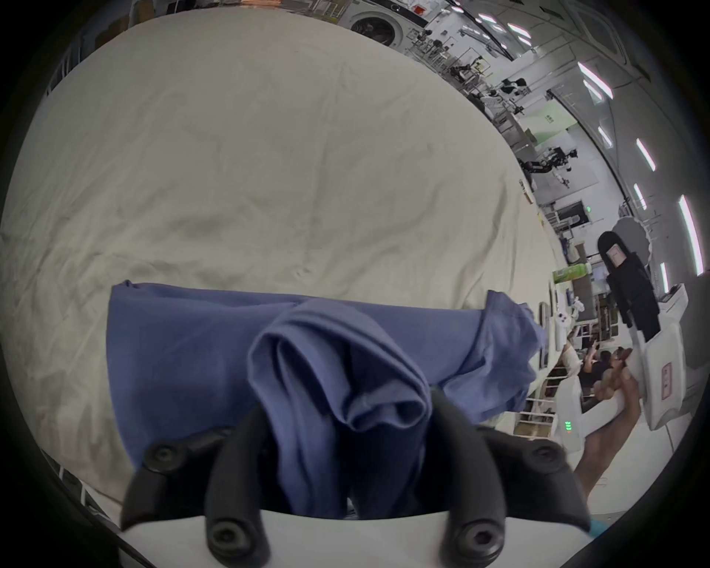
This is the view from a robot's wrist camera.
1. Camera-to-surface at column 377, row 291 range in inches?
6.4 in
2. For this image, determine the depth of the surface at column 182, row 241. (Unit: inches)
4.0 in
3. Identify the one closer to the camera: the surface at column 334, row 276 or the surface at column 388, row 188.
The surface at column 334, row 276
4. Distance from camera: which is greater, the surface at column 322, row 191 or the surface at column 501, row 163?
The surface at column 501, row 163
